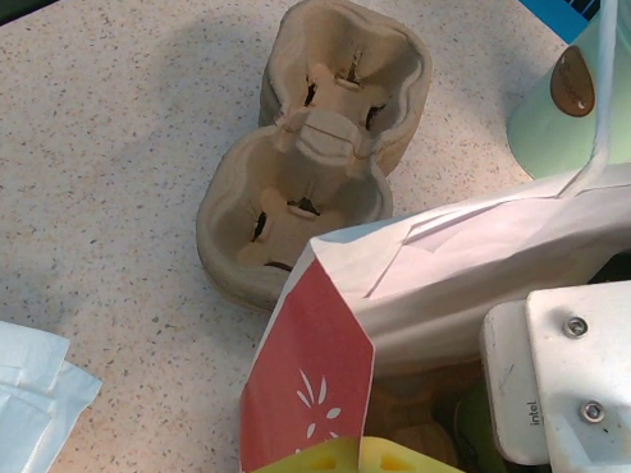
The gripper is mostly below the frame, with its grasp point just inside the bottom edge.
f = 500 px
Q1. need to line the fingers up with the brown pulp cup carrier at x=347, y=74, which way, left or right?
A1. Left, judging by the image.

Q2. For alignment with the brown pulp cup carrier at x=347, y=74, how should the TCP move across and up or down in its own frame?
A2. Shift 1.0 cm left and 4.3 cm up.

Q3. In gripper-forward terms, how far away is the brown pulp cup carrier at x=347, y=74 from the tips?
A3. 32.4 cm in the pointing direction.

